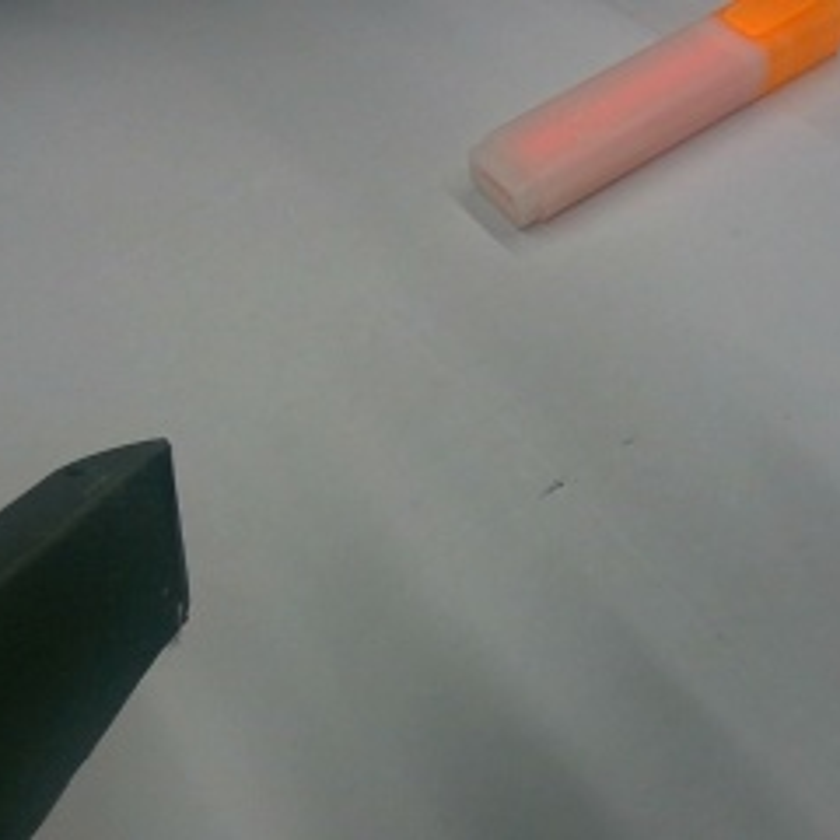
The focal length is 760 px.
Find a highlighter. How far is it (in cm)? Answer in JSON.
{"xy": [656, 110], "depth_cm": 19.0}
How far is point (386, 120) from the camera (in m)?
0.216
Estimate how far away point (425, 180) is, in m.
0.203
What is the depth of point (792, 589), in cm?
14.2
